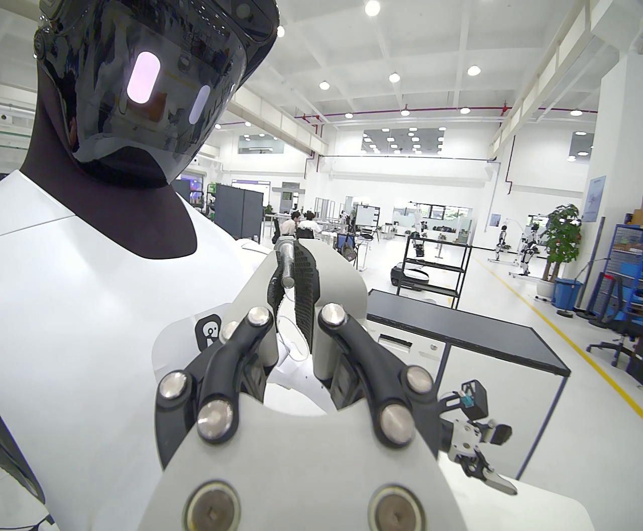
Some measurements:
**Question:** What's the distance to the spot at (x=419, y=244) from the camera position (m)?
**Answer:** I'd estimate 4.116 m.

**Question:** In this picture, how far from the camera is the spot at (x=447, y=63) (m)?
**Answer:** It's roughly 4.325 m from the lens.

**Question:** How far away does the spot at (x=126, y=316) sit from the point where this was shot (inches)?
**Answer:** Maybe 7.0 in.

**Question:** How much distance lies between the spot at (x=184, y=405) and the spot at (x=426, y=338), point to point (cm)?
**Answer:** I get 98.5 cm.

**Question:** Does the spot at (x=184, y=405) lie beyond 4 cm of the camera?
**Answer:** Yes

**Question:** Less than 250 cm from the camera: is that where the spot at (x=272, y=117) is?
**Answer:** No

